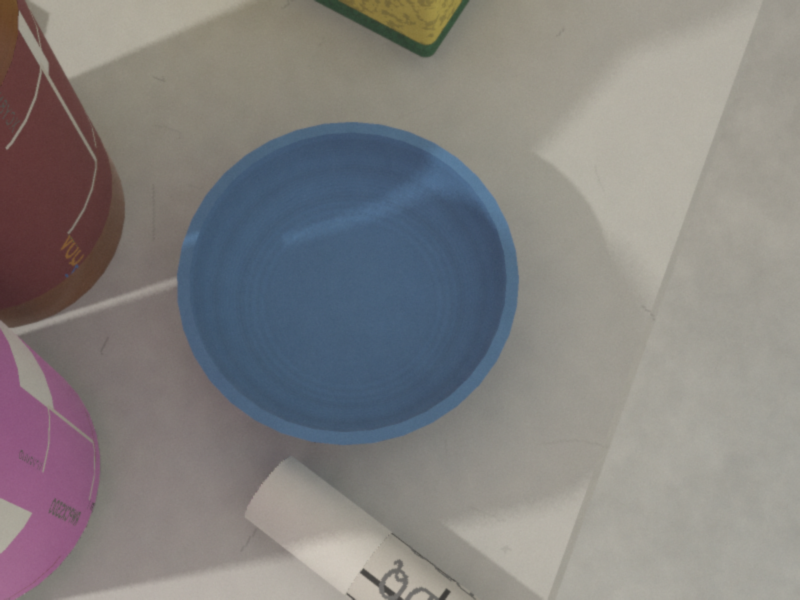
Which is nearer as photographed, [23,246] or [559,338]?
[23,246]

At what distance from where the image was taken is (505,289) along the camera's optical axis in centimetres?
28.1

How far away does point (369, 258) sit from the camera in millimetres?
305

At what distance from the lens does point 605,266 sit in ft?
1.011

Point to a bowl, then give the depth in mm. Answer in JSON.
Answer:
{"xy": [347, 283], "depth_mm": 302}

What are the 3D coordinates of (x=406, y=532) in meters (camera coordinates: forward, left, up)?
(0.286, -0.002, -0.057)

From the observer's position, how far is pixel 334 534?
268 mm

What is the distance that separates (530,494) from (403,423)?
0.042m

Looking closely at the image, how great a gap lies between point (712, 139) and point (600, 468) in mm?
97

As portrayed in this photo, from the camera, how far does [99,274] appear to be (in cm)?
30.5

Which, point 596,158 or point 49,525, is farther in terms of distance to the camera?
point 596,158

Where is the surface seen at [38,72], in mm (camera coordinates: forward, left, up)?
(237, 74, 46)

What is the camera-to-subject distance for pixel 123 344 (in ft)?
0.988

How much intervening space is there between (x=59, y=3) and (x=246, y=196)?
0.295ft

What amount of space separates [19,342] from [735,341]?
3.633 ft

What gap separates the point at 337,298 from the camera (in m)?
0.301

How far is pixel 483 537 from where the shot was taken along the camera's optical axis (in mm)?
286

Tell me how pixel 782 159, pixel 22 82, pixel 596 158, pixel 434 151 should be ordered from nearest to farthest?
pixel 22 82 → pixel 434 151 → pixel 596 158 → pixel 782 159
